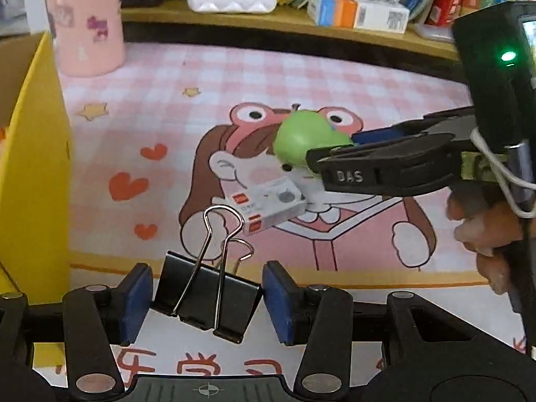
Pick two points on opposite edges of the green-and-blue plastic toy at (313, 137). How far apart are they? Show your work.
Physical size ~ 4.9 cm
Edge pixels: (290, 167), (328, 119)
Size in pixels = sqrt((328 - 290)**2 + (167 - 119)**2) = 61 px
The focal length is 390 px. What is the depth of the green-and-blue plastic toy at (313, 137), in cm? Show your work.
Distance from the camera = focal length * physical size / size in pixels = 390 * 4.9 / 61 = 31.3 cm
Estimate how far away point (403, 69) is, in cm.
52.7
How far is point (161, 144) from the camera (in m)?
0.35
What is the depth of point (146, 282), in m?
0.13
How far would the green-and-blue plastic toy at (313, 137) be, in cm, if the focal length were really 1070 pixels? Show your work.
Distance from the camera = focal length * physical size / size in pixels = 1070 * 4.9 / 61 = 86.0 cm
